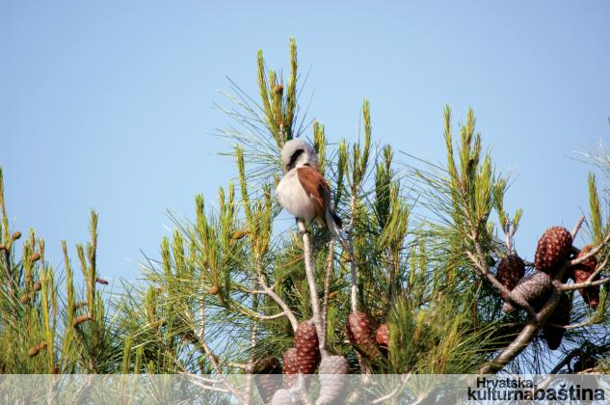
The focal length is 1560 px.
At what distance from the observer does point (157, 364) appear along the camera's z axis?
737 centimetres

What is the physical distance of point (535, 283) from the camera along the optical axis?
261 inches

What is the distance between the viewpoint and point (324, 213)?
22.8ft

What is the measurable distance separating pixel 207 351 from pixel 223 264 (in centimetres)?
68

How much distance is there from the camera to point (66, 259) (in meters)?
5.54

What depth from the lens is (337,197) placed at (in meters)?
7.57

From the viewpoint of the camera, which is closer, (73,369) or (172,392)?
(73,369)

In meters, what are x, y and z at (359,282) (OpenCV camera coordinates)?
(0.27, 0.39, 7.60)

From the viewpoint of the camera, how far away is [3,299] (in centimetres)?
740

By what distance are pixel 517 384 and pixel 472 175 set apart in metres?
0.96

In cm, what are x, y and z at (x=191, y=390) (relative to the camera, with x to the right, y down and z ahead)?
(-55, 90, 754)

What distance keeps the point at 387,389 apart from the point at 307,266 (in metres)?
0.70

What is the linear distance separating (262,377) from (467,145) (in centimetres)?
142

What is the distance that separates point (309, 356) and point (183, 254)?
164 centimetres

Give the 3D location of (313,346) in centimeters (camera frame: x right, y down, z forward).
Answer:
(3, 57, 619)

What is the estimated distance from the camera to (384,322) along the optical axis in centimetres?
693

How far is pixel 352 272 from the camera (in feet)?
23.0

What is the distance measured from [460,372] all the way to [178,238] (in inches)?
76.5

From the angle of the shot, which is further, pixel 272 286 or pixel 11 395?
pixel 272 286

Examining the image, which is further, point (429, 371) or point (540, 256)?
point (540, 256)

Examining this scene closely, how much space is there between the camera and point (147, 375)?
6.84 m
